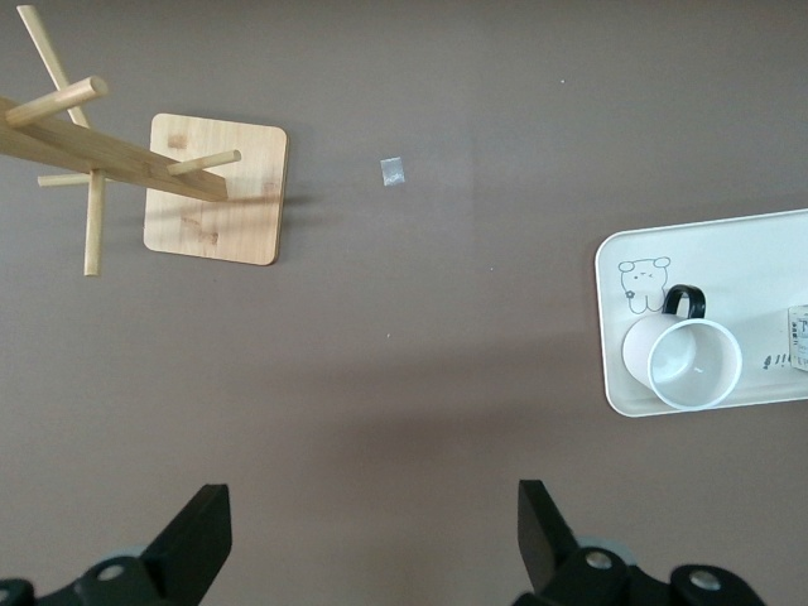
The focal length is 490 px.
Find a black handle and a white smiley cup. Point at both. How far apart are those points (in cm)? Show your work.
Black handle: pixel (697, 303), depth: about 54.3 cm
White smiley cup: pixel (686, 359), depth: about 57.2 cm
Offset across the image: about 6.5 cm
Depth offset = 57.2 - 54.3 = 2.9 cm
Total distance = sqrt(offset across the image^2 + depth offset^2) = sqrt(6.5^2 + 2.9^2) = 7.1 cm
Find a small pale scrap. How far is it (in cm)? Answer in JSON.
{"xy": [392, 167], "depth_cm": 56.2}
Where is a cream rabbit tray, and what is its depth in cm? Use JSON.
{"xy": [748, 261], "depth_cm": 55.6}
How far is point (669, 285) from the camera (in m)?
0.56
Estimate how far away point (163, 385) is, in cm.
60.1
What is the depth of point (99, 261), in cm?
34.4
